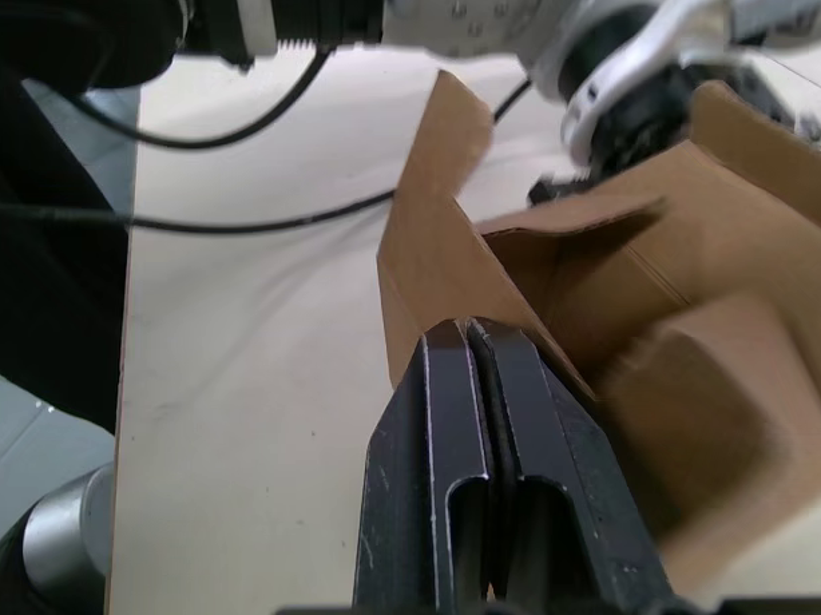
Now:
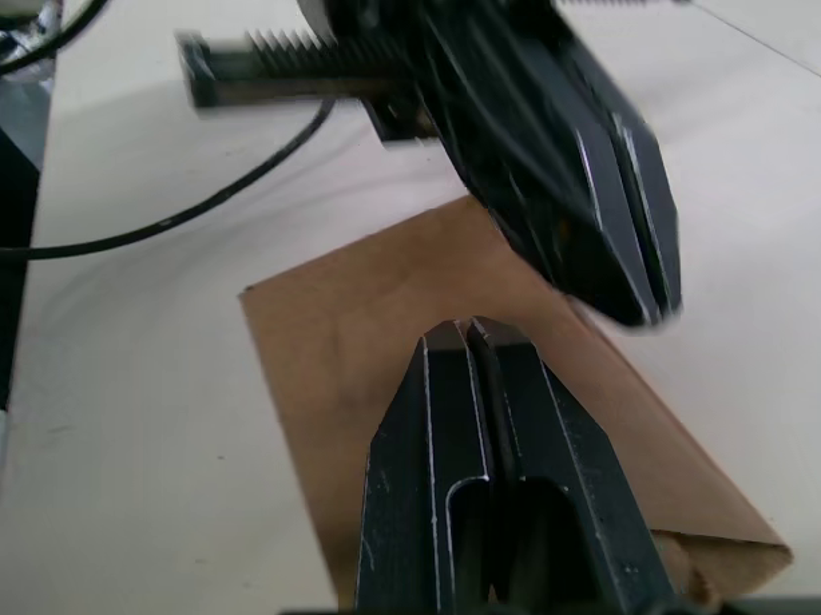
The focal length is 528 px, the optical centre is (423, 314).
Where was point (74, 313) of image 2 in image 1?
[173, 305]
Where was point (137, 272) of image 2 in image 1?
[229, 270]
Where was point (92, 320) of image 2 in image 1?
[191, 312]
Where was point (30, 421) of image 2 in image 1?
[141, 399]
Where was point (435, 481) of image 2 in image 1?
on the gripper
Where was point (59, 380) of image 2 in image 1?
[164, 364]
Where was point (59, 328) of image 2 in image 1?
[161, 318]
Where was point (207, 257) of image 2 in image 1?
[293, 258]
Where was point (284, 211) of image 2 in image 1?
[362, 219]
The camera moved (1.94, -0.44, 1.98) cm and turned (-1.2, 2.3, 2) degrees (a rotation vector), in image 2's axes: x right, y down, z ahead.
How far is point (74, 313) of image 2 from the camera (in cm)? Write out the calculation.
In image 1: (173, 305)
Lens distortion: small
Without the rotation = (173, 305) rotated by (1.2, -2.3, -2) degrees = (146, 303)
Parallax in x = 146 − 74 = 72 px
Pixels from centre = 146 − 423 = -277 px
Depth = (focal length × move right − pixels from centre × move ahead) ÷ parallax = (528 × 1.94 − (-277) × 1.98) ÷ 72 = (1024.32 − (-548.46)) ÷ 72 = 1572.78 ÷ 72 = 21.8 cm
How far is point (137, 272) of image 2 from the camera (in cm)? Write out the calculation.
In image 1: (229, 270)
Lens distortion: small
Without the rotation = (229, 270) rotated by (1.2, -2.3, -2) degrees = (203, 265)
Parallax in x = 203 − 137 = 66 px
Pixels from centre = 203 − 423 = -220 px
Depth = (focal length × move right − pixels from centre × move ahead) ÷ parallax = (528 × 1.94 − (-220) × 1.98) ÷ 66 = (1024.32 − (-435.6)) ÷ 66 = 1459.92 ÷ 66 = 22.1 cm
